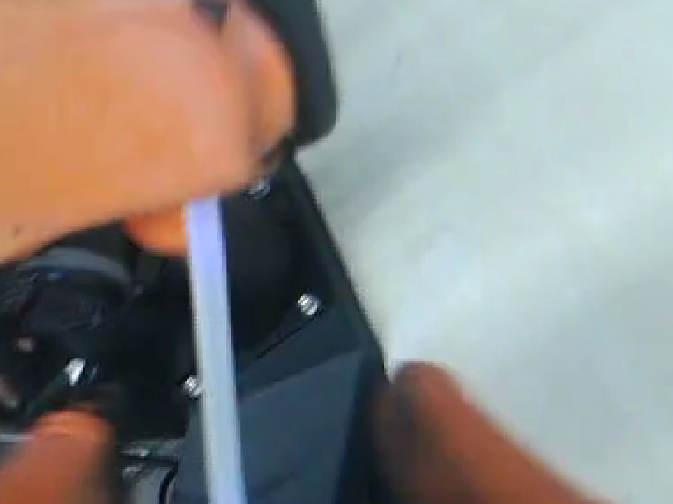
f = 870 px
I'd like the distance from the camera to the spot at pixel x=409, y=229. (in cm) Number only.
40.5
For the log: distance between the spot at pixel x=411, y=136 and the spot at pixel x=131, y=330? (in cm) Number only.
16.2
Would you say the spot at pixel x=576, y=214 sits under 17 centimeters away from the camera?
no
